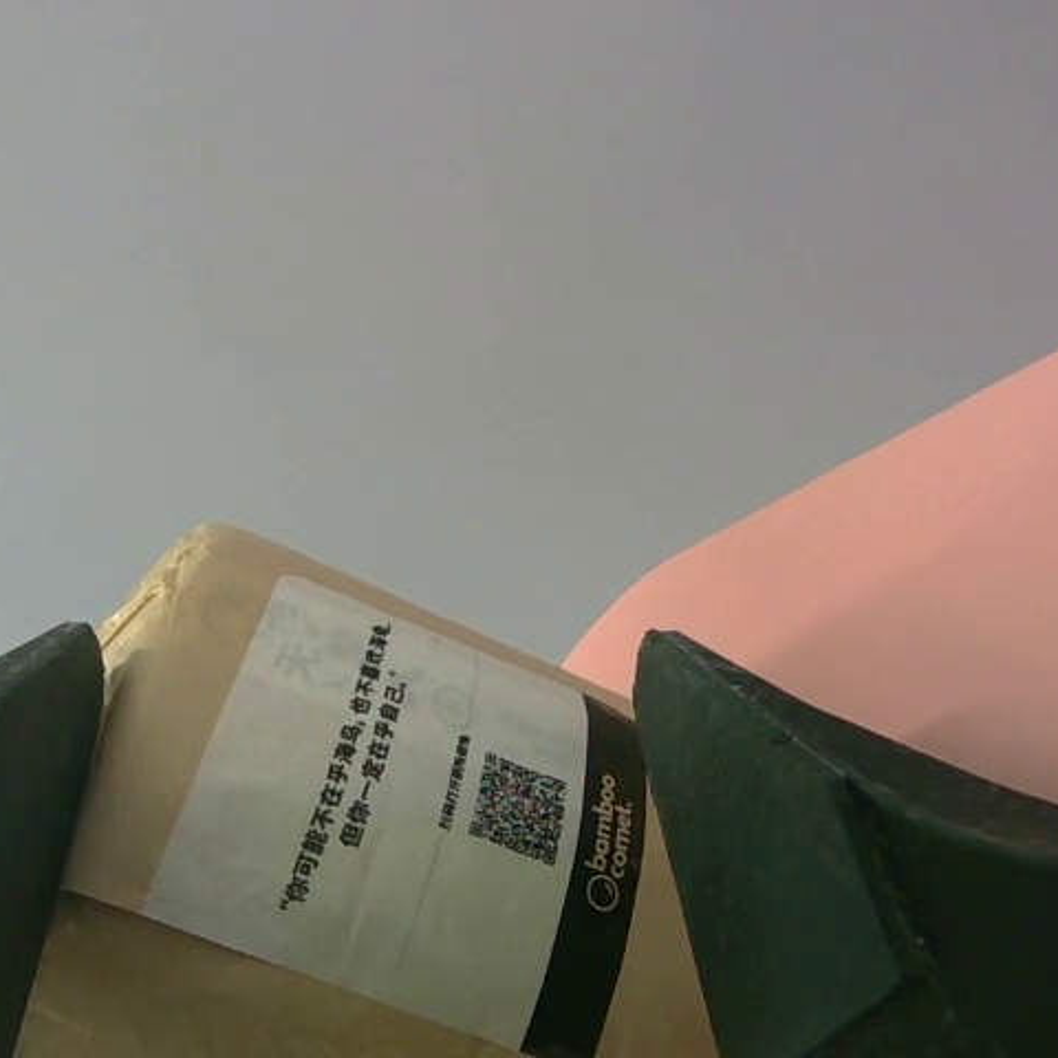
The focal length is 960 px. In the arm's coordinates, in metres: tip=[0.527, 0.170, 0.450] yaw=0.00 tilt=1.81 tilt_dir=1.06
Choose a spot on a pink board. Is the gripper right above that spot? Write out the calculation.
Pink board: at (1034, 589)
Spot straight below the gripper: (484, 699)
Offset right in the image ≈ 0.055 m
Offset up in the image ≈ -0.008 m (measured parallel to the ground, though from here the point appears above the landing spot)
Image right, in the arm's axes = (cos(yaw), sin(yaw)) = (cos(0.00), sin(0.00)) = (1.000, 0.000)
Image up, in the arm's axes = (-sin(yaw), cos(yaw)) = (0.000, 1.000)
Move = offset right * image right + offset up * image up = 0.055 * (1.000, 0.000) + (-0.008) * (0.000, 1.000) = (0.055, -0.008) m
New position = tip + move = (0.527, 0.170) + (0.055, -0.008) = (0.582, 0.162) m
Distance to move = sqrt(0.055^2 + (-0.008)^2) = 0.056 m
Lined up (within 0.02 m)? 0.056 >= 0.02, so no
